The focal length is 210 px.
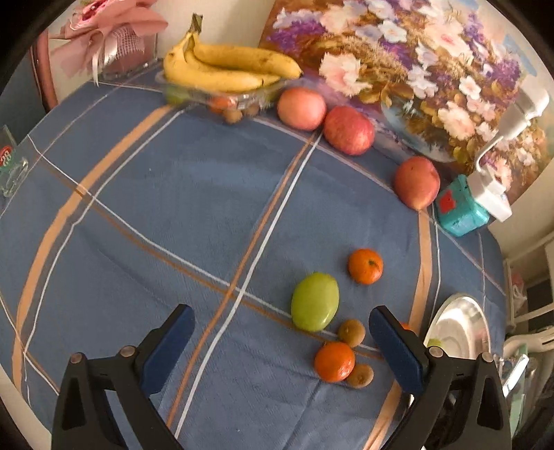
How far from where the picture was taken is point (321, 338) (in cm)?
18.2

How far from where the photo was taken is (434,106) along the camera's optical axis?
219 millimetres

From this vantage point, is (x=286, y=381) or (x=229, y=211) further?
(x=229, y=211)

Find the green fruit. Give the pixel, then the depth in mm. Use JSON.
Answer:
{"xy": [314, 301], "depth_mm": 163}

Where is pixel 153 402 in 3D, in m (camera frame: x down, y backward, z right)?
(0.137, -0.120, -0.109)

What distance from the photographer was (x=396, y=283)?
22.2 cm

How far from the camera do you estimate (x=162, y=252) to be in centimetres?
17.5

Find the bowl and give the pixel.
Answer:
(460, 325)

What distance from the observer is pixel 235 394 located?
0.144 m

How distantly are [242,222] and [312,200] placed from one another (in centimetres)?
8.5

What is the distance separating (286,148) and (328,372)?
0.849 ft

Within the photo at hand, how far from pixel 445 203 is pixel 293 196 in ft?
0.930

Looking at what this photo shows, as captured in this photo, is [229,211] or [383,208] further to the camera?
[383,208]

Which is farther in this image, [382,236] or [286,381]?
[382,236]

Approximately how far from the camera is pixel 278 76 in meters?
0.224

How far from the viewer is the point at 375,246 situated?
0.234 m

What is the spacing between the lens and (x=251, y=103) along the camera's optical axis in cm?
22.6

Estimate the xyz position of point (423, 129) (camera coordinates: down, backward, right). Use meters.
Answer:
(-0.190, -0.258, 0.239)

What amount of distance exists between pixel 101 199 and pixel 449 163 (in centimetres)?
52.7
